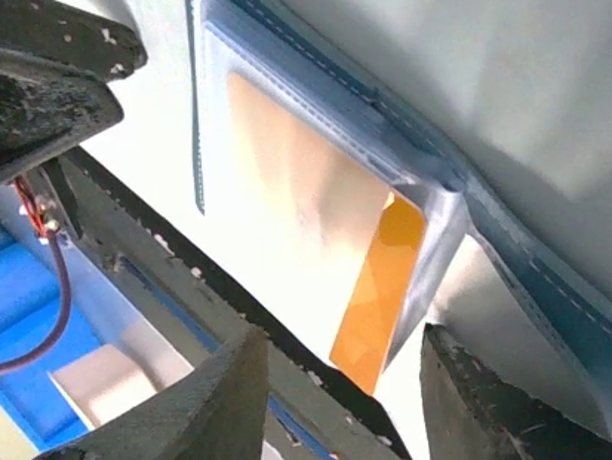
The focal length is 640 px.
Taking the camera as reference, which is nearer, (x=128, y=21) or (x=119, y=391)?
(x=128, y=21)

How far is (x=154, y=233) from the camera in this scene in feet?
0.992

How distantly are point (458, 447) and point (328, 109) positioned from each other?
6.4 centimetres

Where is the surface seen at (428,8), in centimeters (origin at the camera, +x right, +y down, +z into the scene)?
(2.0, -3.6, 10.5)

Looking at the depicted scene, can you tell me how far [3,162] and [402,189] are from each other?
0.104 meters

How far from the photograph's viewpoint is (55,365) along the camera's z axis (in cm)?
64.6

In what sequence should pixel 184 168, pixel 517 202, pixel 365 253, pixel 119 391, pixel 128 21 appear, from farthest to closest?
pixel 119 391
pixel 184 168
pixel 128 21
pixel 365 253
pixel 517 202

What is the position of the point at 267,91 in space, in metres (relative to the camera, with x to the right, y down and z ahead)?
(-0.007, -0.028, 0.130)

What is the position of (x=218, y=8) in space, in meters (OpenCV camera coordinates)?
(-0.018, -0.045, 0.134)

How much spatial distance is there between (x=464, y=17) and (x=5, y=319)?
0.630 meters

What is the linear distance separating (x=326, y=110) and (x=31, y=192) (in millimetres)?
343

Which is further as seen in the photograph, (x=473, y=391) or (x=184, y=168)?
(x=184, y=168)

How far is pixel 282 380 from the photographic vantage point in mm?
273

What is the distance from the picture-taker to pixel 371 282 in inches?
5.63

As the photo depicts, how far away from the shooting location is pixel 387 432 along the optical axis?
0.220 metres

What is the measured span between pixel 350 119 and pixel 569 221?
0.141ft

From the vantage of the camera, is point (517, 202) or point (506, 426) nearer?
point (506, 426)

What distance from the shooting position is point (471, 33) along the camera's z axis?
0.101m

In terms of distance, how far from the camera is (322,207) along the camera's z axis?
140mm

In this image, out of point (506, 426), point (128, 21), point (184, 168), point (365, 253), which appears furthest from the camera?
point (184, 168)

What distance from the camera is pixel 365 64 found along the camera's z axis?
0.409 ft

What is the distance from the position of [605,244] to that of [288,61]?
0.223 ft

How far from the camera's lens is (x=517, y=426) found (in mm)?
83
